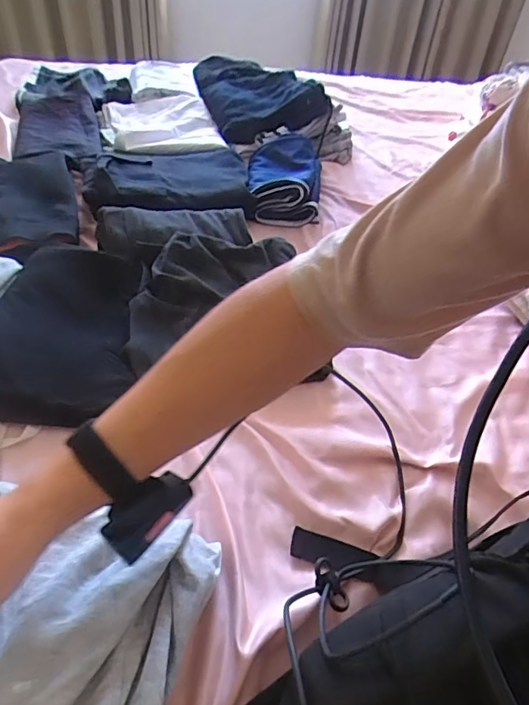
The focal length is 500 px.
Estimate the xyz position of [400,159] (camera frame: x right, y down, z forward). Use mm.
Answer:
(349, -492, 1298)

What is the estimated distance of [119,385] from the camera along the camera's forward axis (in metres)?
0.56

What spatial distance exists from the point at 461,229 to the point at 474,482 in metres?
0.37

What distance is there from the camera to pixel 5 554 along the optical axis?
307 mm

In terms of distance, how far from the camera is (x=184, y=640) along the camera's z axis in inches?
14.63

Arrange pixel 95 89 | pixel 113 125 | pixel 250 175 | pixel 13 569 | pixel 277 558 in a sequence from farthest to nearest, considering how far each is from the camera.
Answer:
pixel 95 89 > pixel 113 125 > pixel 250 175 > pixel 277 558 > pixel 13 569

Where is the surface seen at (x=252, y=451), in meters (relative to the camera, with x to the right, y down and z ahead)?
(-0.014, 0.112, 0.558)

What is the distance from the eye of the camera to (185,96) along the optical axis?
1.38m

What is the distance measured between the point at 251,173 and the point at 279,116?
272 mm

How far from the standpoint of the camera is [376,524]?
0.51 metres

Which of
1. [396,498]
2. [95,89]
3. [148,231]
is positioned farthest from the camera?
[95,89]

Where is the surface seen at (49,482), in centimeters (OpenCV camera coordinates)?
(-14.1, 8.5, 32.2)

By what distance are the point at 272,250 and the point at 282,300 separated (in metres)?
0.45

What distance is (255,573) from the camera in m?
0.47

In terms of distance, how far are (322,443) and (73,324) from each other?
0.35m

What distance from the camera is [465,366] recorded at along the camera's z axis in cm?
70.0

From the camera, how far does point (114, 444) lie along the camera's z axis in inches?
13.08

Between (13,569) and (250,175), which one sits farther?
(250,175)

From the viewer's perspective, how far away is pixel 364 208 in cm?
107.5

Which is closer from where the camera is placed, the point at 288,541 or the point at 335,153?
the point at 288,541

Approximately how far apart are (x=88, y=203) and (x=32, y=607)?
0.71 metres

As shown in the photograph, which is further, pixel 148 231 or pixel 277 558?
pixel 148 231

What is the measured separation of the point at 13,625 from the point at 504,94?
58.38 inches
